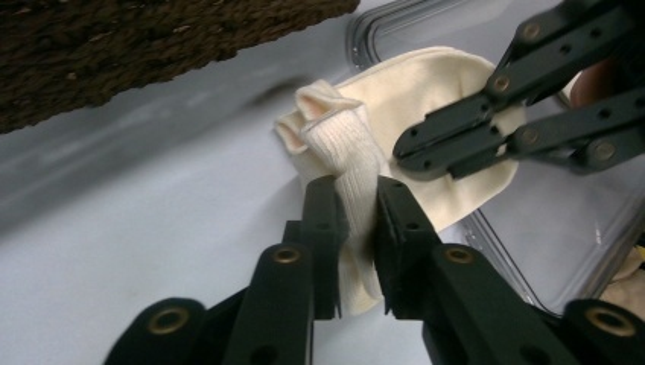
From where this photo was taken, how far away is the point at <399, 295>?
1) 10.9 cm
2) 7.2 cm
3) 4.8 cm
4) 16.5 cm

2

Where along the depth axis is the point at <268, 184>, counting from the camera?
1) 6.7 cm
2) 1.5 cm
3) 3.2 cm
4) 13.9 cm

4

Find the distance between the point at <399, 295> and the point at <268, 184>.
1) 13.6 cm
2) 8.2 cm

2

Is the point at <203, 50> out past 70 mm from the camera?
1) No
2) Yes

2

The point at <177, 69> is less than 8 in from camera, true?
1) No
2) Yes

2

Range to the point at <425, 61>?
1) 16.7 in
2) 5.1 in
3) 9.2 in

2

